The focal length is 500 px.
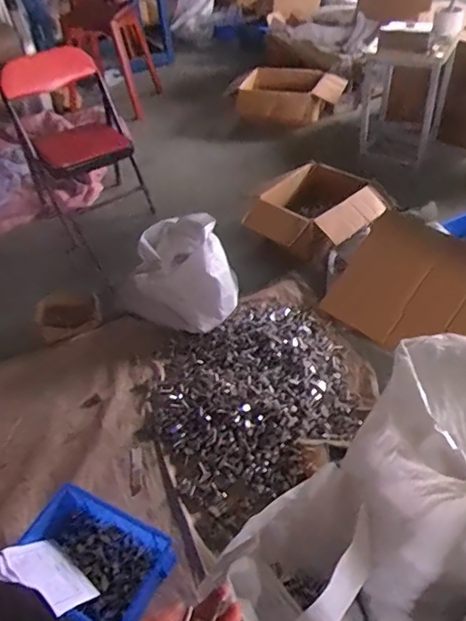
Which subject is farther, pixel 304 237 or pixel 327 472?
pixel 304 237

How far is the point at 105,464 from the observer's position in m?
1.044

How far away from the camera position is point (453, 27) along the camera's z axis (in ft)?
5.260

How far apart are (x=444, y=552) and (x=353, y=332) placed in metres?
0.658

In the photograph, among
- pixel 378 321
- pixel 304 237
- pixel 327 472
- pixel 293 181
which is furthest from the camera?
pixel 293 181

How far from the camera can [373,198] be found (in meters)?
1.473

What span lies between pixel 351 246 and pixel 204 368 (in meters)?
0.602

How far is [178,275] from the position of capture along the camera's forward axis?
1287 millimetres

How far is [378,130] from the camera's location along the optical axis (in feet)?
6.148

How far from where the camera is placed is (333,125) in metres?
2.383

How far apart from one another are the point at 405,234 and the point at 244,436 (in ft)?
2.243

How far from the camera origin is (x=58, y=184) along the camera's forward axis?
6.059ft

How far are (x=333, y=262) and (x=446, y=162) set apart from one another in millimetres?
838

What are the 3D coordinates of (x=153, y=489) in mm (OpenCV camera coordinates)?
(-161, 362, 1012)

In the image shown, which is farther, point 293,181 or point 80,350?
point 293,181

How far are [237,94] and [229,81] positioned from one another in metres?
0.074

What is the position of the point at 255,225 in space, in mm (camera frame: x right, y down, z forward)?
(70, -262, 1534)

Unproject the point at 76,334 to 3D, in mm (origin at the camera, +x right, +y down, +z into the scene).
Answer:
(-425, 64, 1356)

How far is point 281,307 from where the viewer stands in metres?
1.370

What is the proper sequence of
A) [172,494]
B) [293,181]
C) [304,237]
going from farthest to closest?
1. [293,181]
2. [304,237]
3. [172,494]

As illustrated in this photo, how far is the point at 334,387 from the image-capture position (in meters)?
1.128

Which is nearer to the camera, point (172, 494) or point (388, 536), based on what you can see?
point (388, 536)

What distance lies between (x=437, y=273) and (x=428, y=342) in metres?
0.565
